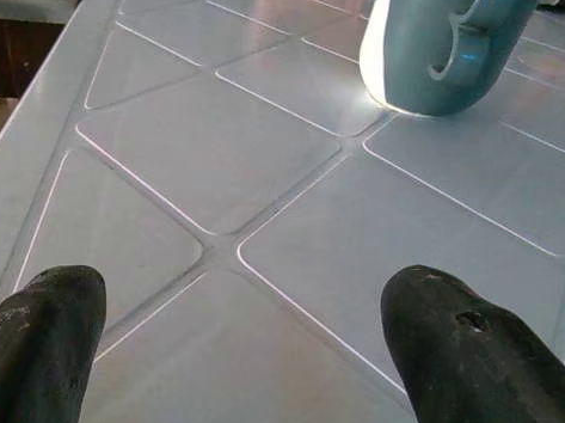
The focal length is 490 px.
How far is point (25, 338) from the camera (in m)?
0.069
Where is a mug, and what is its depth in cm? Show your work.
Position in the image: (450, 40)
Opposite edges: (361, 47), (514, 47)
Size in the image = 514 - 361 = 153 px
Actual size ≈ 7.4 cm
Depth = focal length × actual size / size in the image = 490 × 7.4 / 153 = 23.7 cm
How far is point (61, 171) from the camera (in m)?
0.192
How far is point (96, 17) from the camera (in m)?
0.341
